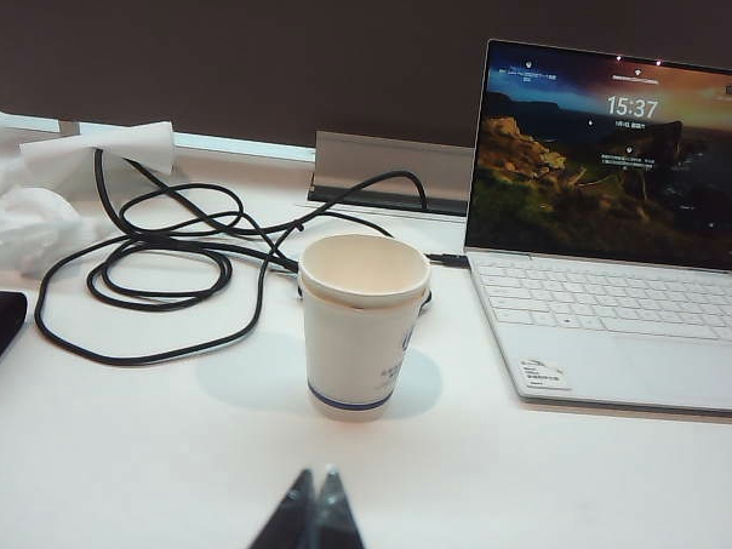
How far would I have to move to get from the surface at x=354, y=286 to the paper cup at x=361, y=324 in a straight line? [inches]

about 2.1 inches

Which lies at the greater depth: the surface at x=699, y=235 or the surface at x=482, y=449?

the surface at x=699, y=235

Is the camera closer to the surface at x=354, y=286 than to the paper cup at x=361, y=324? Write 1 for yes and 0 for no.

0

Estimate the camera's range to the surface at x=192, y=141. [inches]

about 28.8 inches

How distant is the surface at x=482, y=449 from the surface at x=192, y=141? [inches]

about 22.8 inches

